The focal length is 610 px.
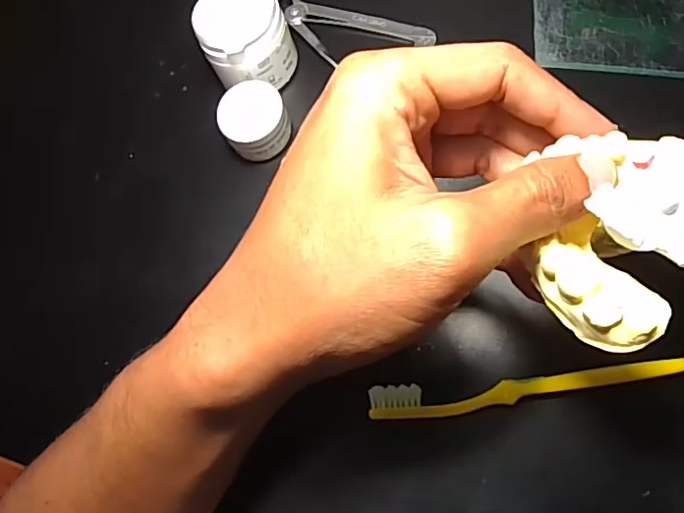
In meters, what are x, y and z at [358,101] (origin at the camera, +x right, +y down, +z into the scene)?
(0.004, -0.043, 0.165)

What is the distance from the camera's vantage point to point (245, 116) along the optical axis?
11.34 inches

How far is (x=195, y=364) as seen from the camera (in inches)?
6.72

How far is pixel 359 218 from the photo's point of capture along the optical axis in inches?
6.10

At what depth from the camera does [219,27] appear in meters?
0.275

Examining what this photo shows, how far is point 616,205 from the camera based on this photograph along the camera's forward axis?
0.526ft

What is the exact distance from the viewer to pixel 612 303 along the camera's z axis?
15.7 cm

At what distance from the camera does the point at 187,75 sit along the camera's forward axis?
0.336 meters

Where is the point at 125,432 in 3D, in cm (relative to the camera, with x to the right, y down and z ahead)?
(-7.3, 5.5, 18.1)

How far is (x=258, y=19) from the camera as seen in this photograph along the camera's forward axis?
0.274 metres

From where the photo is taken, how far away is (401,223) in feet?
0.494
